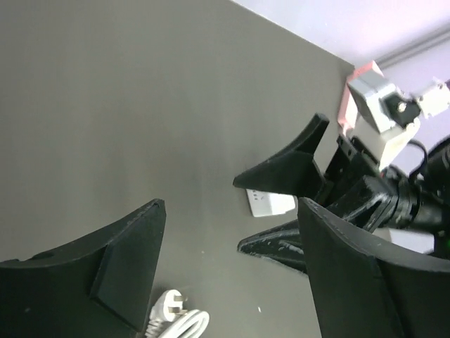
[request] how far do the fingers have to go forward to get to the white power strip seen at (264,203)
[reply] Roughly 16.3 cm ahead of the tips.
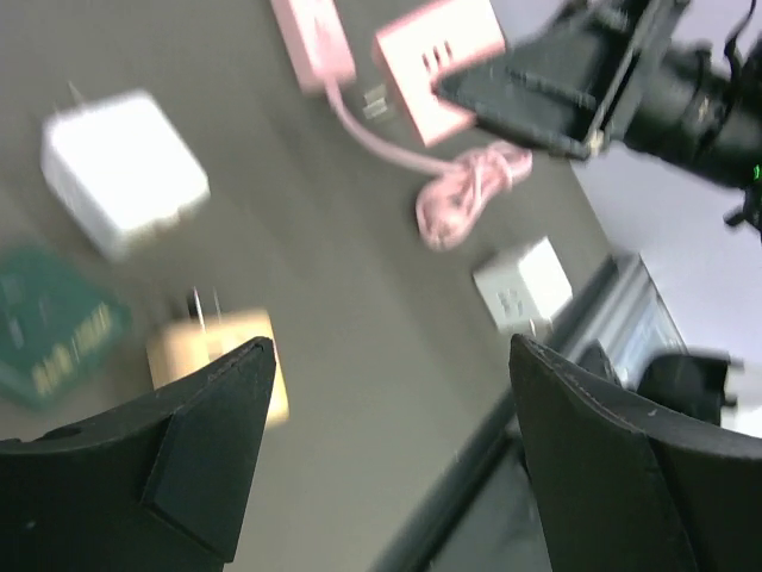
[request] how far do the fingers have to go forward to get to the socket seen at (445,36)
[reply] Roughly 16.7 cm ahead of the tips.
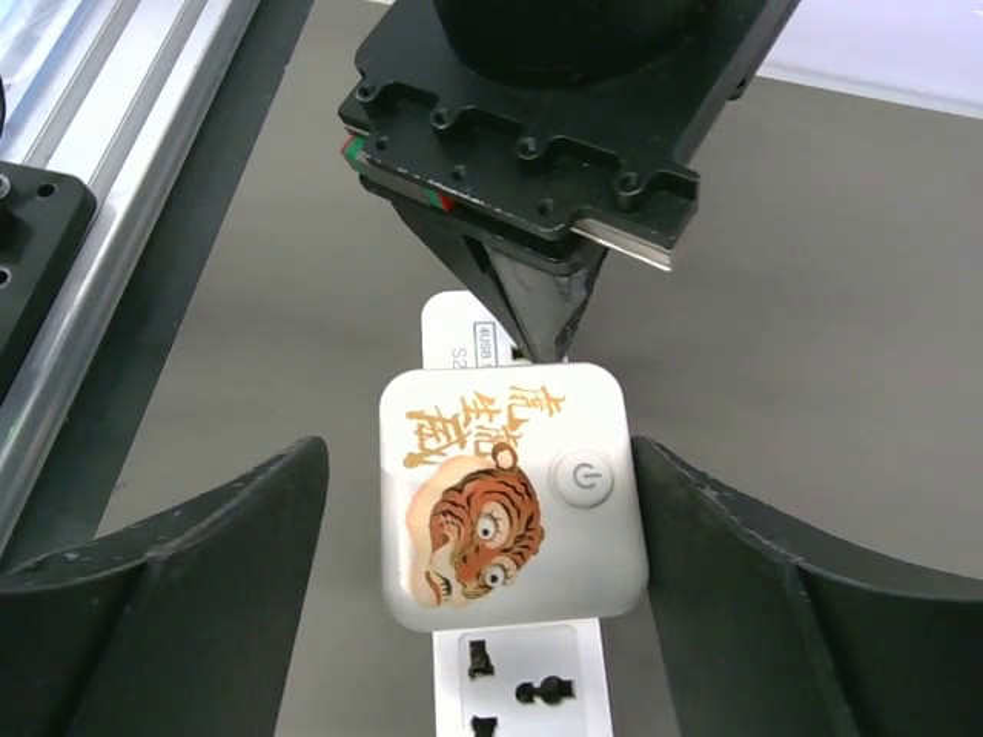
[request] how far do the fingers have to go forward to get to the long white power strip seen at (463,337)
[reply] Roughly 6.0 cm ahead of the tips.
